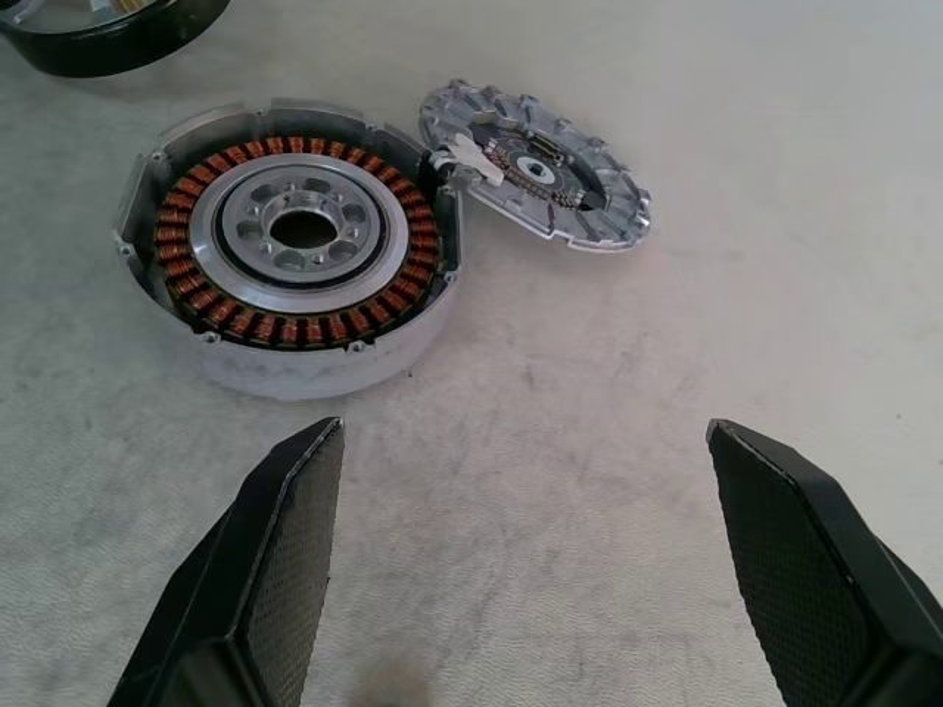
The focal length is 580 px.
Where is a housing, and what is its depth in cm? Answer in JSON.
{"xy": [296, 242], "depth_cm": 16.5}
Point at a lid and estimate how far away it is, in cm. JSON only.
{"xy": [537, 165], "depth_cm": 21.0}
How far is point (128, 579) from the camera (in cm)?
13.3
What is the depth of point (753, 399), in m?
0.189
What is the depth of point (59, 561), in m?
0.132
